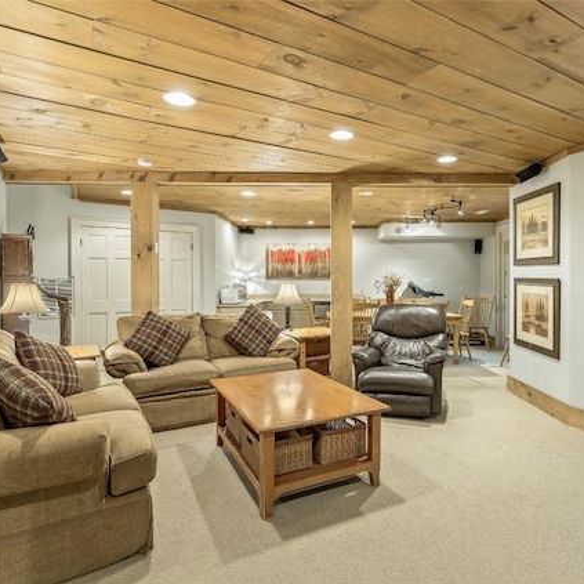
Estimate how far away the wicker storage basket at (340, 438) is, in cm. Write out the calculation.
Endpoints: (313, 443), (367, 443)
Physical span ≈ 30.8 cm
Apparent span = 367 - 313 = 54 px
Focal length ≈ 420 px
Distance = focal length · physical span / apparent span = 420 · 30.8 / 54 = 239.6 cm
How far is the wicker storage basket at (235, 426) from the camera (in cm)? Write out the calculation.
Endpoints: (227, 403), (236, 443)
Physical span ≈ 27.6 cm
Apparent span = √((236 - 227)² + (443 - 403)²) = 41 px
Distance = focal length · physical span / apparent span = 420 · 27.6 / 41 = 282.7 cm
